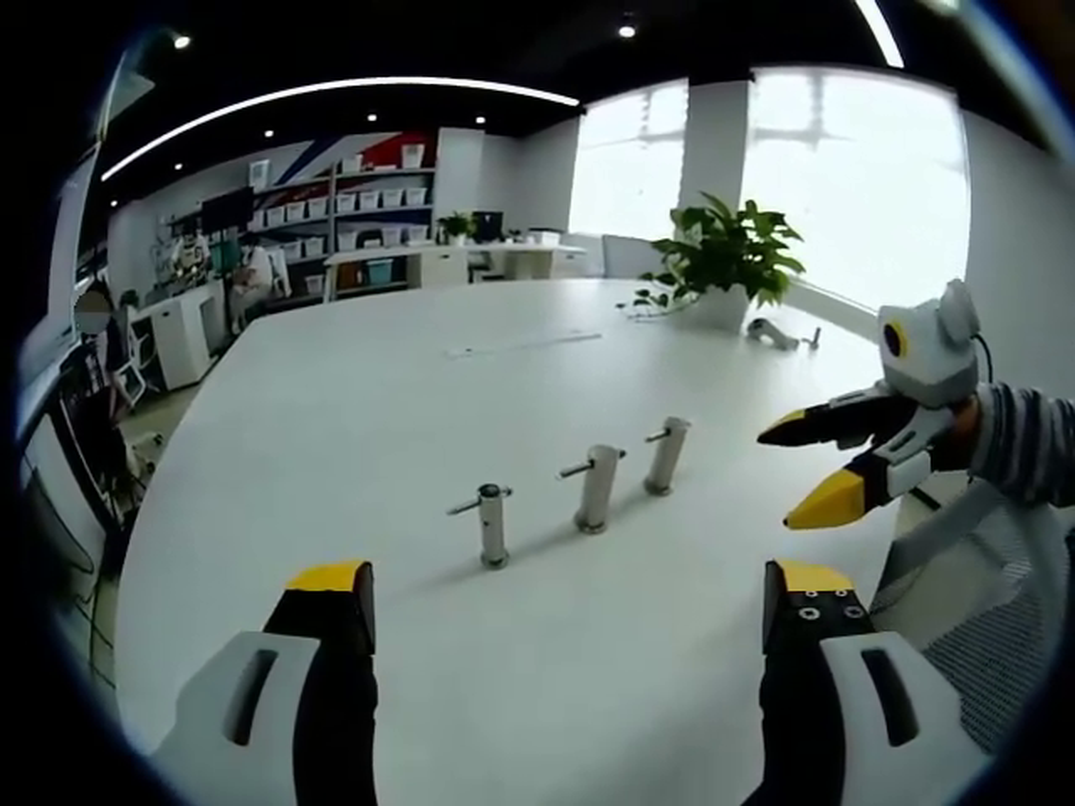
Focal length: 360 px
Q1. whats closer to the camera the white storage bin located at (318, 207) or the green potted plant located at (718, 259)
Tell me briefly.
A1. The green potted plant is closest.

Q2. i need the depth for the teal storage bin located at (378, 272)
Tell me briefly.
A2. Maybe 395.9 cm.

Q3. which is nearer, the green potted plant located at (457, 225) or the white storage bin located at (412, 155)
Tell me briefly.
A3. The green potted plant, it seems.

